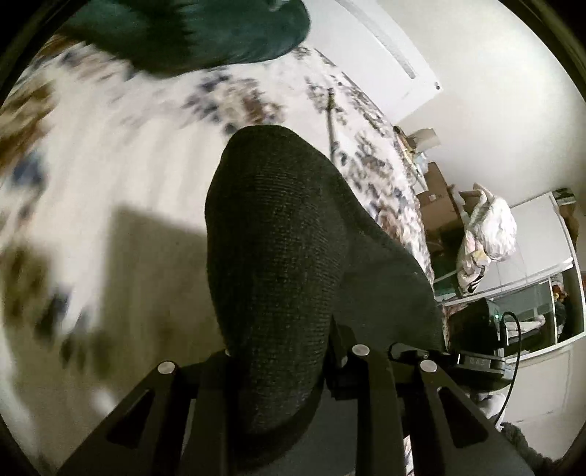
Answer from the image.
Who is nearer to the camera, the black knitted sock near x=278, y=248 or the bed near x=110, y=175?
Comparing the black knitted sock near x=278, y=248 with the bed near x=110, y=175, the nearer to the camera is the black knitted sock.

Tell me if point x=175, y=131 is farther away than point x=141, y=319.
yes

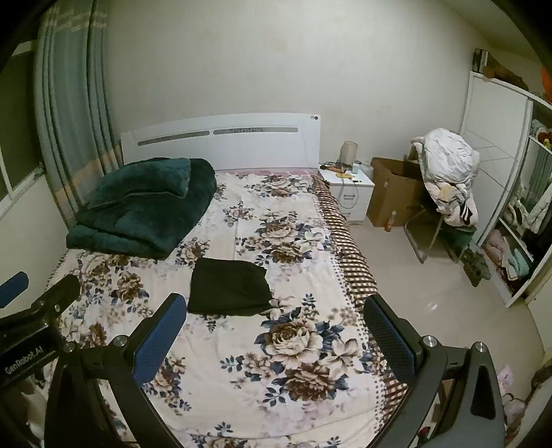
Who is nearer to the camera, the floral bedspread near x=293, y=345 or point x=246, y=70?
Comparing the floral bedspread near x=293, y=345 with point x=246, y=70, the nearer to the camera is the floral bedspread near x=293, y=345.

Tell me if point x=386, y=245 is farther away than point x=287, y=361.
yes

